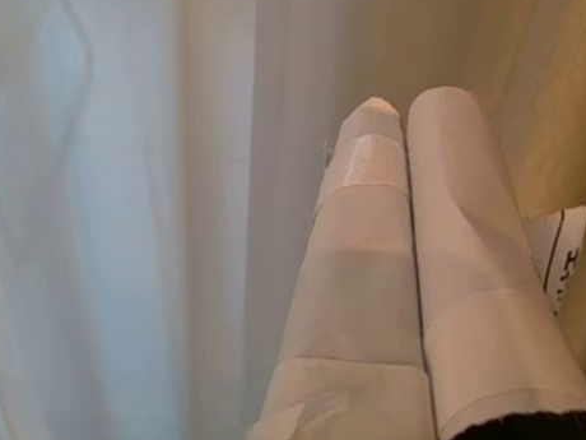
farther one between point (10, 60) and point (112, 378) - Point (112, 378).
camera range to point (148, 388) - 87.8cm.
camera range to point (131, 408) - 90.9cm.
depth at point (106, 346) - 84.2cm.
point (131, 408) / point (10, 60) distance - 44.6cm.
